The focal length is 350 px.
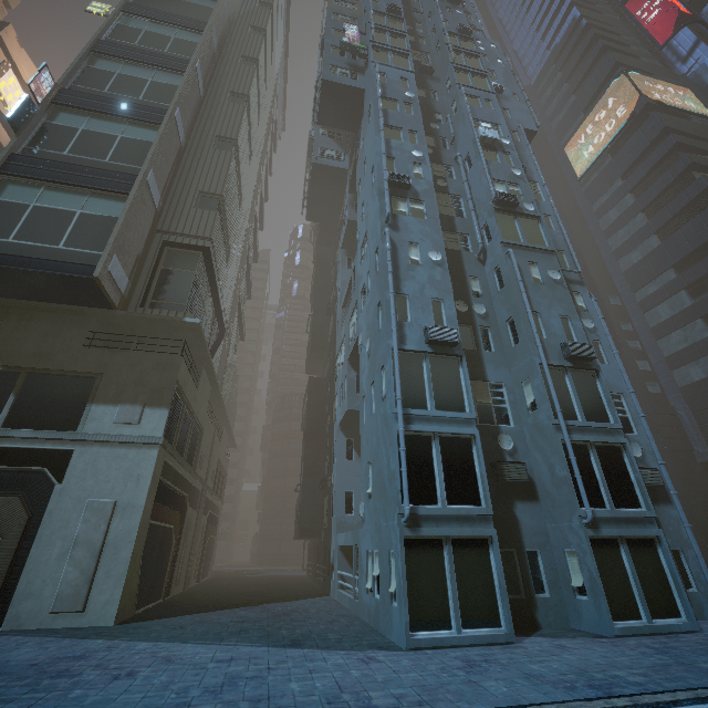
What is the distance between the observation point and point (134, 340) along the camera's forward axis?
18.3 metres

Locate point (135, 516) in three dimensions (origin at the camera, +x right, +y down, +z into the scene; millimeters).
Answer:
(-8221, 6098, 13320)

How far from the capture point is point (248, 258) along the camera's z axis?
1483 inches

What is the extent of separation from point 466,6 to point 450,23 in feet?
41.7

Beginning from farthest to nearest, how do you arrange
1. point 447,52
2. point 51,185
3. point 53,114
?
point 447,52 → point 53,114 → point 51,185

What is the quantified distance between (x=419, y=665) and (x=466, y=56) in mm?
36254

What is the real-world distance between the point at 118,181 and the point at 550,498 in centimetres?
2332

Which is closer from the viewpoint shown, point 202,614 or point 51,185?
point 202,614

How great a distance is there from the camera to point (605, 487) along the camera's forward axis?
1199 cm

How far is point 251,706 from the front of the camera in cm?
565

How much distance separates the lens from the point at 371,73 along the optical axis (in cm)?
2255

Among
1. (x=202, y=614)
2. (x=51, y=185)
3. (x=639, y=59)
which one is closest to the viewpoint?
(x=202, y=614)

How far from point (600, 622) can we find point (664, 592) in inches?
102

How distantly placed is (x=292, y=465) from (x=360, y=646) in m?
49.7

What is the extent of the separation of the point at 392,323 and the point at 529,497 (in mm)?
8031

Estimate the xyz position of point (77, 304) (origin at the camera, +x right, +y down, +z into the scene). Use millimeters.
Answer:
(-12585, -2245, 16141)

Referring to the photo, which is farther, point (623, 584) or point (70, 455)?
point (70, 455)

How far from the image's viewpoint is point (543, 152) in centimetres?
4384

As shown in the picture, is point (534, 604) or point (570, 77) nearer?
point (534, 604)

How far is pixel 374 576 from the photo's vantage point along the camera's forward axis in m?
11.9

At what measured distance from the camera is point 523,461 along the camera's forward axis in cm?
1347

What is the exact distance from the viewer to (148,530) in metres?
14.5

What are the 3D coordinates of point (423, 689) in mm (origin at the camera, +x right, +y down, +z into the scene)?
(1225, 5950, 6273)
